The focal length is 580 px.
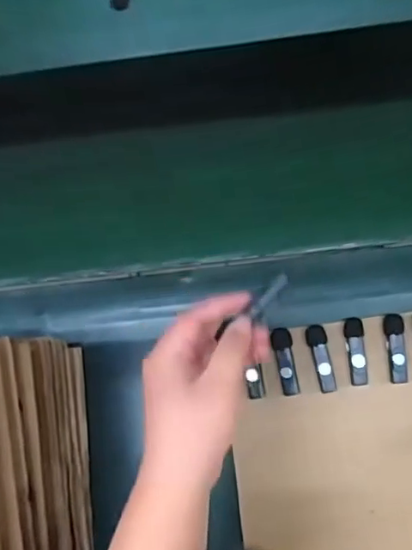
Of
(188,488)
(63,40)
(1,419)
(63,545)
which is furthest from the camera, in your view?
(63,40)

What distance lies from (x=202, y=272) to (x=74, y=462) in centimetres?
21.9

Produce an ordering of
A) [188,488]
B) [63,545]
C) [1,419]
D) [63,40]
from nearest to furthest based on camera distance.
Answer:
[188,488] < [1,419] < [63,545] < [63,40]

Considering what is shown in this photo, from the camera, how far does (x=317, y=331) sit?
54.5 centimetres

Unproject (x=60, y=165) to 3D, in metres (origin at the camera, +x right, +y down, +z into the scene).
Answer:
(-0.249, -0.187, 1.046)

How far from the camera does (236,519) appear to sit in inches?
20.98

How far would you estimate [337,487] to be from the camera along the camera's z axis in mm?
526

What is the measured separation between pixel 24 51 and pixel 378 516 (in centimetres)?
79.0

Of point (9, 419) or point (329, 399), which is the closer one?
point (9, 419)

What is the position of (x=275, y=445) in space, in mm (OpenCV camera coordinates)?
(67, 163, 538)

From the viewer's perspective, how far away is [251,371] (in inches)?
21.36

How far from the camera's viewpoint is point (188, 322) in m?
0.381

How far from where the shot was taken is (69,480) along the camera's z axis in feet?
1.716

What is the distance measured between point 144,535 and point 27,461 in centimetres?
15.8

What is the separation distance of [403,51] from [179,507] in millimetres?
674

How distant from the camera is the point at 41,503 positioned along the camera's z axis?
46.5 centimetres

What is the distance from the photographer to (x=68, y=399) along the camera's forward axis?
548 mm

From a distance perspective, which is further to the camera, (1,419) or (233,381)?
(1,419)

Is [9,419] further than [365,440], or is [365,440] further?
[365,440]

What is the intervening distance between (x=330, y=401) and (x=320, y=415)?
0.053ft

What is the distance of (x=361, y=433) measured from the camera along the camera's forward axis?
1.732 ft

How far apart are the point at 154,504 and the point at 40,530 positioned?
16.9 centimetres

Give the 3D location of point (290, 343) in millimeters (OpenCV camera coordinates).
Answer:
(81, 66, 544)
